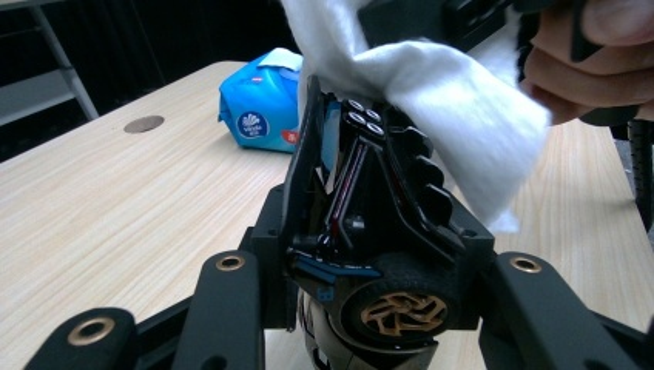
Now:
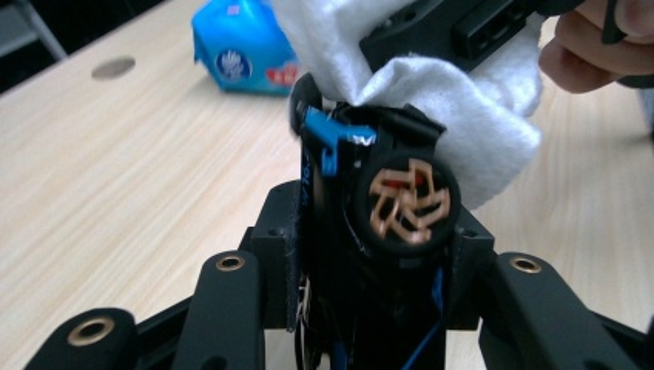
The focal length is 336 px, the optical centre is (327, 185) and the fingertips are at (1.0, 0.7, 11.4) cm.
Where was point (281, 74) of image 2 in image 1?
[294, 135]
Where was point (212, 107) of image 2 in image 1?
[230, 160]
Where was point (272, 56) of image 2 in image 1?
[287, 119]
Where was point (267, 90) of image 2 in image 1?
[281, 148]
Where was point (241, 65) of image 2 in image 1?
[259, 126]
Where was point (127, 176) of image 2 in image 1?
[146, 218]
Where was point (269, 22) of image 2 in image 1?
[288, 91]
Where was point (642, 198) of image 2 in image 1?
[631, 259]
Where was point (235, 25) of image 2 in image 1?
[257, 91]
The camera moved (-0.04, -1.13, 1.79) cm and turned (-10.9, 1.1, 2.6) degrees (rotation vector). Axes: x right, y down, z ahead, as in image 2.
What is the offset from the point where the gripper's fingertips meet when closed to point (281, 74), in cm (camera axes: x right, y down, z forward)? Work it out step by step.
Same point in image 1: (294, 135)
Lens distortion: small
Without the rotation = (294, 135) rotated by (10.9, -1.1, -2.6) degrees = (282, 69)
Shift in y = 69 - 74 = -5 px, too small to triangulate
Estimated depth ≈ 28.9 cm
Right of the camera = (x - centre x) · depth / focal length = (281 - 327) · 28.9 / 336 = -4.0 cm
Down from the camera = (y - centre y) · depth / focal length = (74 - 185) · 28.9 / 336 = -9.5 cm
From the fingertips = (right, down, depth) - fingertips = (-4.0, -9.5, 28.9) - (1.0, 0.7, 11.4) = (-5.0, -10.2, 17.5) cm
If I closed now, would that point be between the fingertips? no
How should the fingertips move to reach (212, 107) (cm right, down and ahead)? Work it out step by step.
Same point in image 1: (230, 160)
Lens distortion: small
Without the rotation = (230, 160) rotated by (10.9, -1.1, -2.6) degrees = (217, 98)
Shift in y = 98 - 107 = -9 px, too small to triangulate
Estimated depth ≈ 31.2 cm
Right of the camera = (x - centre x) · depth / focal length = (212 - 327) · 31.2 / 336 = -10.7 cm
Down from the camera = (y - centre y) · depth / focal length = (107 - 185) · 31.2 / 336 = -7.2 cm
From the fingertips = (right, down, depth) - fingertips = (-10.7, -7.2, 31.2) - (1.0, 0.7, 11.4) = (-11.7, -7.9, 19.8) cm
If I closed now, would that point be between the fingertips? no
